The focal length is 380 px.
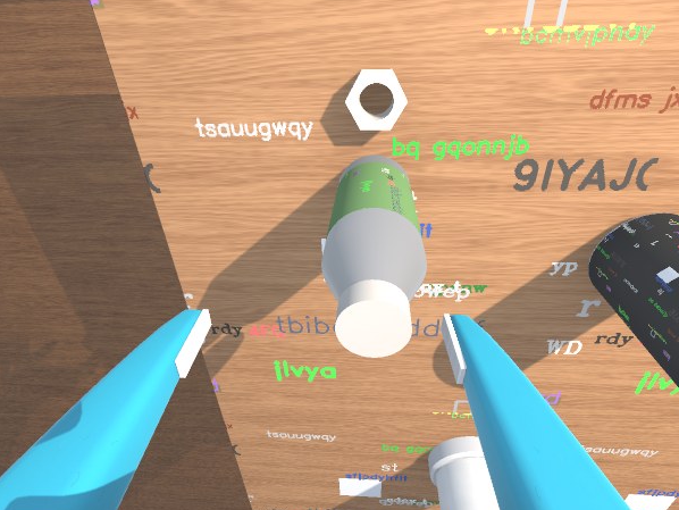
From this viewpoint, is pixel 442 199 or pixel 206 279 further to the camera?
pixel 206 279

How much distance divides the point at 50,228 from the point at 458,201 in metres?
1.68

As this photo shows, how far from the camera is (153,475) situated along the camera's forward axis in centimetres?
237.9

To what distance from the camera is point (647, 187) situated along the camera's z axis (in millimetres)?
251

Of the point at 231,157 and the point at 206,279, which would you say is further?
the point at 206,279

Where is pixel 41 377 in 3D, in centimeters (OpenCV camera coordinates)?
(-152.0, 62.4, 194.6)

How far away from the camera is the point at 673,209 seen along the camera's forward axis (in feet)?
0.84

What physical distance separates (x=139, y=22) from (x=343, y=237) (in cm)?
18.6

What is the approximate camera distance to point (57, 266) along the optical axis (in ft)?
5.08

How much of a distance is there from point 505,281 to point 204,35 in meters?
0.27

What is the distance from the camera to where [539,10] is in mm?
205

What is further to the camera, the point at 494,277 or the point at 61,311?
the point at 61,311

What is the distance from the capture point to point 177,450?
86.85 inches

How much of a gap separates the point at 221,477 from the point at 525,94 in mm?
2690

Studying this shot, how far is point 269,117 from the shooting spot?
0.25 meters

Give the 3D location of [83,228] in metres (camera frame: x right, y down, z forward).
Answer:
(-0.972, -0.101, 1.440)

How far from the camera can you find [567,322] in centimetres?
31.6
